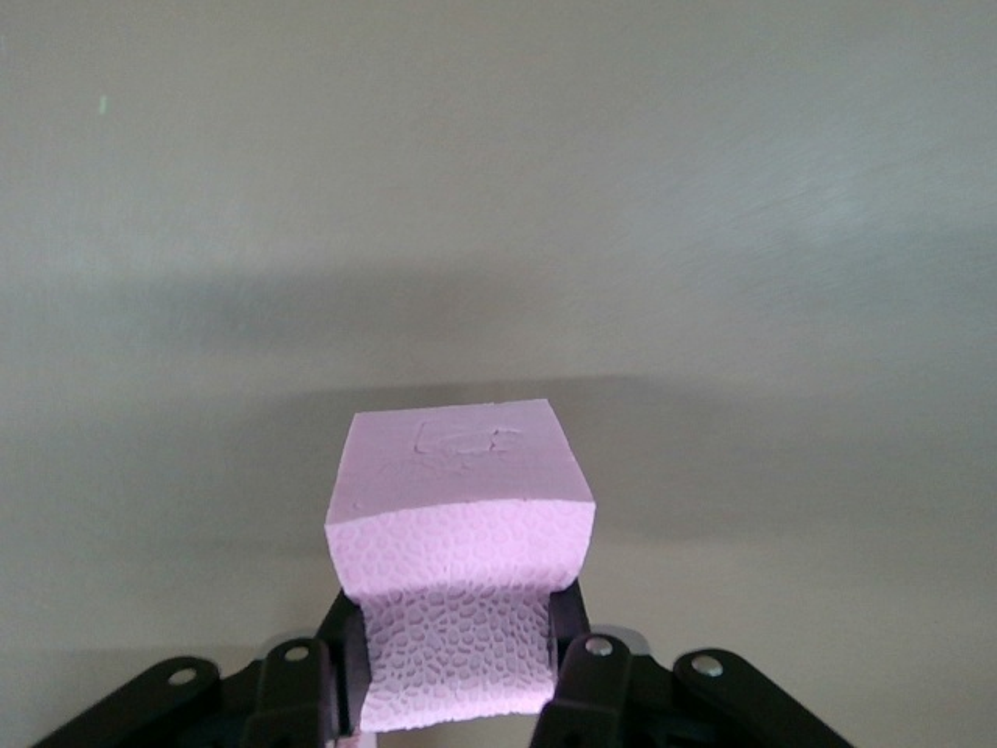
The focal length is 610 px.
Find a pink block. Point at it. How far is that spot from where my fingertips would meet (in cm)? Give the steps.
Where the fingertips would meet: at (462, 596), depth ≈ 16.4 cm
Pink block: at (461, 513), depth ≈ 12.9 cm
Ahead = object depth - fingertip depth = 12.9 - 16.4 = -3.5 cm
Right of the fingertips ≈ 0.2 cm
Down from the fingertips ≈ -3.0 cm
Straight-line distance = sqrt(ahead^2 + right^2 + down^2) = sqrt((-3.5)^2 + 0.2^2 + (-3.0)^2) = 4.6 cm
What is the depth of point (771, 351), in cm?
24.3
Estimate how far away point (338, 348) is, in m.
0.25
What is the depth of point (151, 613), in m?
0.28
